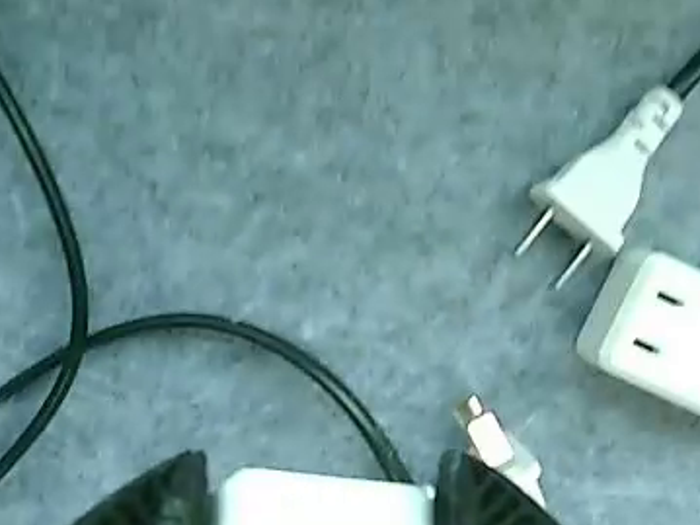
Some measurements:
Length of the straight line joining the plug located at (591, 198) and the grey table located at (301, 94)?

7.2 cm

Say the depth of the plug located at (591, 198).

20.8 cm

Can you tell if the surface at (422, 241) is more than 11 cm away from the camera? True or false?

True

